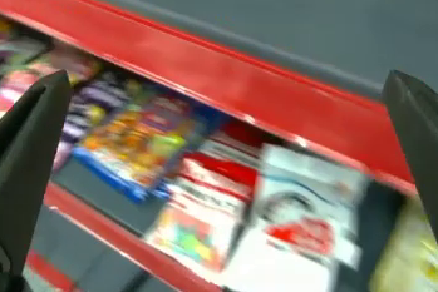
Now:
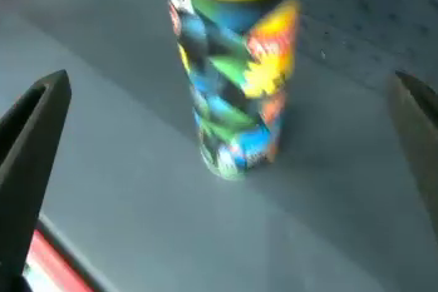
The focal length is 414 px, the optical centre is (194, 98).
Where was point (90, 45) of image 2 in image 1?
out of view
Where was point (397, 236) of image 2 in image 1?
out of view
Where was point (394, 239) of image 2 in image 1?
out of view
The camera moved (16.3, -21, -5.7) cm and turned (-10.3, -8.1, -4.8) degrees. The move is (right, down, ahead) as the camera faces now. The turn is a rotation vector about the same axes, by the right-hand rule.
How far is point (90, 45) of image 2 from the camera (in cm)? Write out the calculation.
Match in image 1: out of view, so can't triangulate
Estimated depth ≈ 44.8 cm
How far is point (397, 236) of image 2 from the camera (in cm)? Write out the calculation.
Match in image 1: out of view, so can't triangulate
Estimated depth ≈ 30.9 cm
